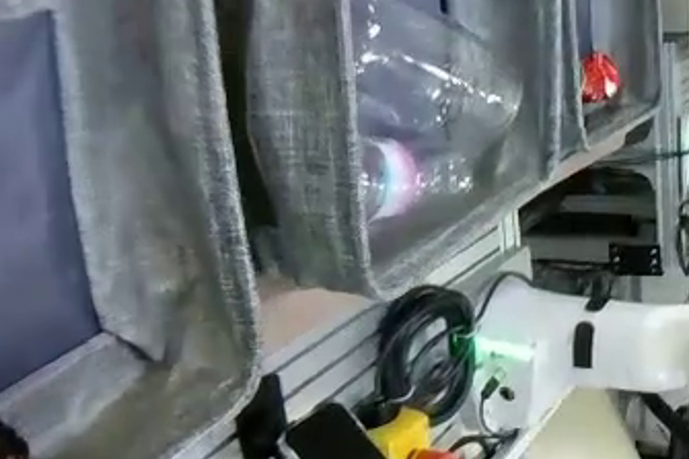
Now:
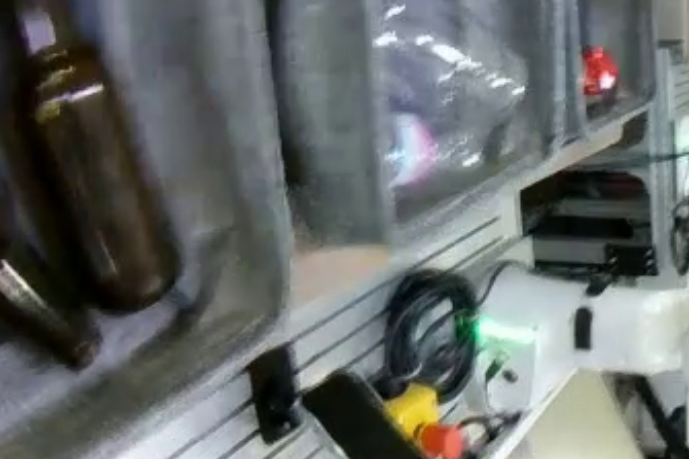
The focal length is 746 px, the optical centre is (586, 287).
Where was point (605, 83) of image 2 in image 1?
[607, 89]
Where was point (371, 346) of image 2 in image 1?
[361, 370]
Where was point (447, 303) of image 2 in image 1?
[441, 322]
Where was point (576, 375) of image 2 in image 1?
[576, 392]
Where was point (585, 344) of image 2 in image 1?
[585, 362]
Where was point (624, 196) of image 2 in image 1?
[629, 191]
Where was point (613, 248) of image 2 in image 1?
[618, 246]
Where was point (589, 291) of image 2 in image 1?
[589, 306]
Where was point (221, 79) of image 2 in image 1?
[178, 120]
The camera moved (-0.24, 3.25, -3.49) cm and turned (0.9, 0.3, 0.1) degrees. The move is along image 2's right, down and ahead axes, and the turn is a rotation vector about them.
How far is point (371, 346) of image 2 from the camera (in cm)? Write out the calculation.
In image 1: (361, 370)
Lens distortion: too large to triangulate
Depth by eye ≈ 77.3 cm
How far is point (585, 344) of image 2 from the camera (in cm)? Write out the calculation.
In image 1: (585, 362)
Lens distortion: small
Corrected for the turn = (585, 362) rotated by (-0.9, -0.3, -0.1) degrees = (581, 374)
Shift in y = 374 − 344 = 30 px
Pixels from centre = 374 − 287 = 87 px
Depth = (focal length × move down − pixels from centre × move ahead) ÷ shift = (746 × 3.25 − 87 × (-3.49)) ÷ 30 = (2424.5 − (-303.63)) ÷ 30 = 2728.13 ÷ 30 = 90.9 cm
